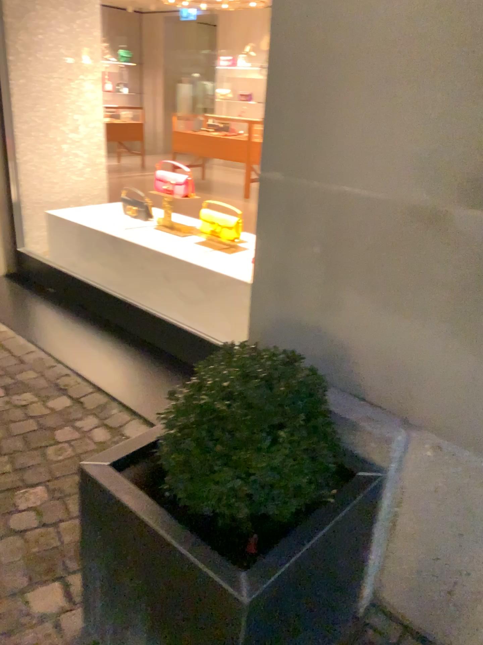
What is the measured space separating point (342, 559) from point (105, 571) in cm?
54

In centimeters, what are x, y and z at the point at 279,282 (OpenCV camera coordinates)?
(11, -9, 147)

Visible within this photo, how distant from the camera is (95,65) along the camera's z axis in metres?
3.73

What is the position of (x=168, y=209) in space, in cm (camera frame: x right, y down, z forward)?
(-48, -71, 356)

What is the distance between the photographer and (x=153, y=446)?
54.0 inches

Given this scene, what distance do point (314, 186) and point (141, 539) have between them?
889 millimetres

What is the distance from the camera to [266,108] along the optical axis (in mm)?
1345

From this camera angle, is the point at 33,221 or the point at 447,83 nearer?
the point at 447,83

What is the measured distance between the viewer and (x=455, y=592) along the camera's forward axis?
1.30 m

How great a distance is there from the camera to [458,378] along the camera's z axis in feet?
3.90

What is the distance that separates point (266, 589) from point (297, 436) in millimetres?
290

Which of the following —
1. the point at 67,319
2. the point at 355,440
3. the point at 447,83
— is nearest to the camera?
the point at 447,83

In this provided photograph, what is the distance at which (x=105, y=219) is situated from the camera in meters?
3.45

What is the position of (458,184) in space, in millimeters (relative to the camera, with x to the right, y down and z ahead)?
(443, -268, 1090)

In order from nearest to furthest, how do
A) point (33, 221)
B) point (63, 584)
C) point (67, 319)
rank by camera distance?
1. point (63, 584)
2. point (67, 319)
3. point (33, 221)

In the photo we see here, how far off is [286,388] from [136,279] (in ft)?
6.82

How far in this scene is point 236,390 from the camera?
1.10 metres

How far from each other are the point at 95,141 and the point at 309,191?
3.03 metres

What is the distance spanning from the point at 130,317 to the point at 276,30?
1866 mm

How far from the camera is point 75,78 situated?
11.9 feet

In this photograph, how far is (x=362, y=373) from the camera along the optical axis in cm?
136

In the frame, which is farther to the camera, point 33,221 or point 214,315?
point 33,221
